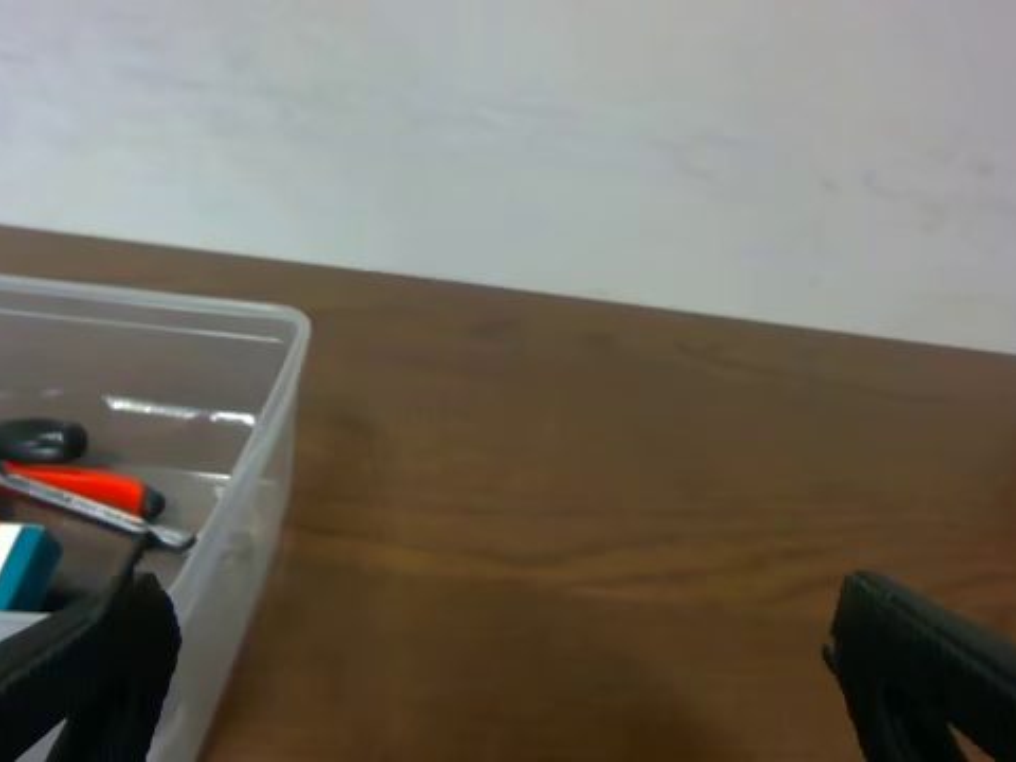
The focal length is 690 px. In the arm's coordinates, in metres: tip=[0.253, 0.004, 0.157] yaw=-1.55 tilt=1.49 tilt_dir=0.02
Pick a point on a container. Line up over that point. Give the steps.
Container: at (240, 509)
Spot straight below the gripper: below the image
Offset right in the image ≈ -0.077 m
Offset up in the image ≈ 0.106 m
Image right, in the arm's axes = (cos(yaw), sin(yaw)) = (cos(-1.55), sin(-1.55)) = (0.021, -1.000)
Image up, in the arm's axes = (-sin(yaw), cos(yaw)) = (1.000, 0.021)
Move = offset right · image right + offset up · image up = -0.077 · (0.021, -1.000) + 0.106 · (1.000, 0.021) = (0.104, 0.079) m
Target = tip + move = (0.253, 0.004) + (0.104, 0.079) = (0.357, 0.083) m
Distance to move = √(0.104² + 0.079²) = 0.131 m
Already lined up (within 0.02 m)? 0.131 ≥ 0.02, so no
